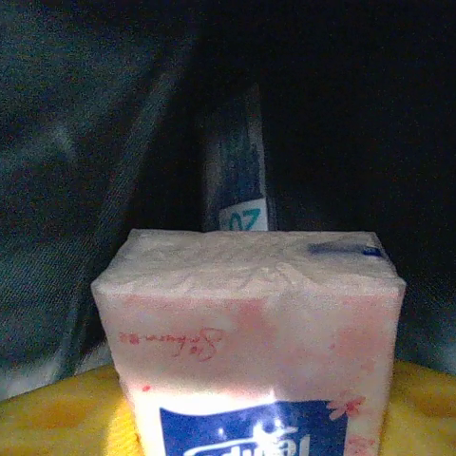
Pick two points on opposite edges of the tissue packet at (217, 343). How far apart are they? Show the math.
Real size ≈ 4.9 cm
Edge pixels: (109, 342), (393, 345)
Size in the image = √((393 − 109)² + (345 − 342)²) = 284 px
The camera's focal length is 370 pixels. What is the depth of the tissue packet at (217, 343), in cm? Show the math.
Distance from the camera = focal length × real size ÷ size in the image = 370 × 4.9 ÷ 284 = 6.4 cm
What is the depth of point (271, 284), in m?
0.061
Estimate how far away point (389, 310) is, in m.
0.060
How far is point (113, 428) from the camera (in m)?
0.063
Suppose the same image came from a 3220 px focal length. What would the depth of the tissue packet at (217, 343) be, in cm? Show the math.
Distance from the camera = focal length × real size ÷ size in the image = 3220 × 4.9 ÷ 284 = 55.6 cm
